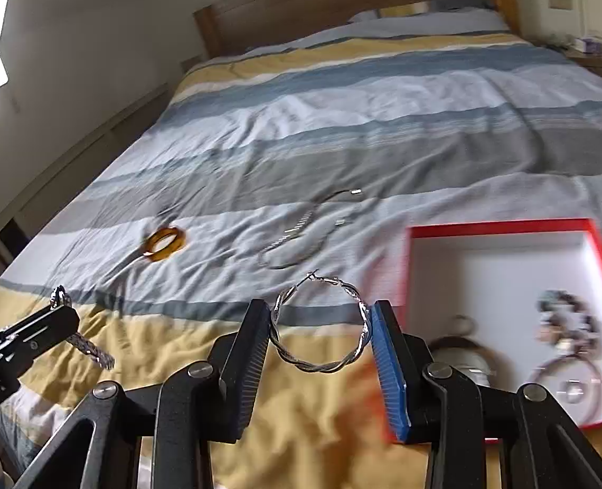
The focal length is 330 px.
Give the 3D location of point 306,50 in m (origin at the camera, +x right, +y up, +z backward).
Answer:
(0.012, 0.871, -1.287)

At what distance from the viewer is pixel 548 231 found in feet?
0.850

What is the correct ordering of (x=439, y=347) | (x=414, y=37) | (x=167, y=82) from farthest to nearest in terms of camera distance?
(x=167, y=82)
(x=414, y=37)
(x=439, y=347)

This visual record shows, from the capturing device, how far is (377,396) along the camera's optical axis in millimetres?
242

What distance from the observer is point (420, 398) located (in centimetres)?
7.2

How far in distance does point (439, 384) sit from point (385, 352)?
0.023 meters

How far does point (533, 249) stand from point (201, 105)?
129.1cm

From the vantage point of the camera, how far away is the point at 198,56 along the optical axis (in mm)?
1822

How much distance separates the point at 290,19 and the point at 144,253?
1627 mm

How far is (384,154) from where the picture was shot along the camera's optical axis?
505 millimetres

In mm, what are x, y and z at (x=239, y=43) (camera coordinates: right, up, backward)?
(-388, 1196, -1664)

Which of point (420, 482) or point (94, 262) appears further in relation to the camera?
point (94, 262)

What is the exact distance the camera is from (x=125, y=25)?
1.541 m

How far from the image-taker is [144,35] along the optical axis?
1718mm

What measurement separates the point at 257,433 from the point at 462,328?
0.654 ft

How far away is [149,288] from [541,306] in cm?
48.1

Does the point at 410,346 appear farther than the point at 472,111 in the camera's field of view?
No

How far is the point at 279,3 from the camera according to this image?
145.2 centimetres

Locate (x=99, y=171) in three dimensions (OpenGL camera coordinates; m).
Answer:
(-1.150, 0.390, -1.559)

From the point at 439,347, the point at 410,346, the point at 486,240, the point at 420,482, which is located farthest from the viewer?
the point at 486,240

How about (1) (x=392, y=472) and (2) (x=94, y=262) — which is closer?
(1) (x=392, y=472)

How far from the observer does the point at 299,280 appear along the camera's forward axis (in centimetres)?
36.3

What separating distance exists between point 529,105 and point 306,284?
57.6 cm
